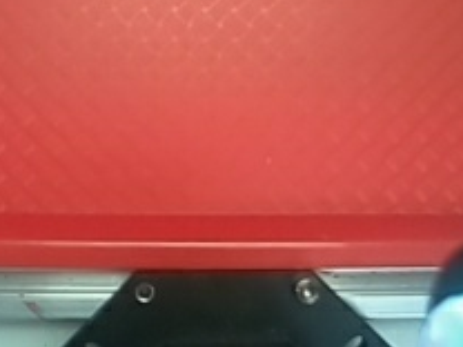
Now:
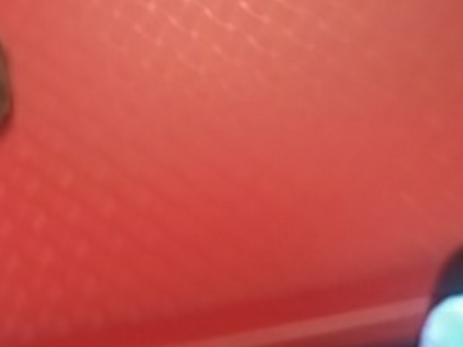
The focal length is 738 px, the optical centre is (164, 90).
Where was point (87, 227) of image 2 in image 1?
[8, 133]
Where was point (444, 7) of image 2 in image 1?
[333, 17]
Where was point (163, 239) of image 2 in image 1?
[68, 154]
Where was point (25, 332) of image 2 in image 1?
out of view
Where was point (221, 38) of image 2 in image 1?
[150, 3]
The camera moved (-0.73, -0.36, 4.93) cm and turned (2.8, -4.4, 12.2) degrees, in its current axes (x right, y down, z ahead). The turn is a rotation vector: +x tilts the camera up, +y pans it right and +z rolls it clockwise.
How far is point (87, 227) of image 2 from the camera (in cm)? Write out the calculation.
Same point in image 1: (8, 133)
Lens distortion: small
Without the rotation = (8, 133) rotated by (-2.8, 4.4, -12.2) degrees = (82, 194)
Shift in y = 194 - 227 = -33 px
Pixels from centre = 194 - 90 = 104 px
Depth = (focal length · move down - pixels from centre · move ahead) / shift = (738 · (-0.36) - 104 · 4.93) / (-33) = (-265.68 - 512.72) / (-33) = -778.4 / (-33) = 23.6 cm
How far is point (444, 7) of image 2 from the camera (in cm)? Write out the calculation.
Same point in image 1: (333, 17)
Lens distortion: small
Without the rotation = (333, 17) rotated by (-2.8, 4.4, -12.2) degrees = (377, 11)
Shift in x = 377 - 444 = -67 px
Pixels from centre = 377 - 164 = 213 px
Depth = (focal length · move right - pixels from centre · move ahead) / shift = (738 · (-0.73) - 213 · 4.93) / (-67) = (-538.74 - 1050.09) / (-67) = -1588.83 / (-67) = 23.7 cm
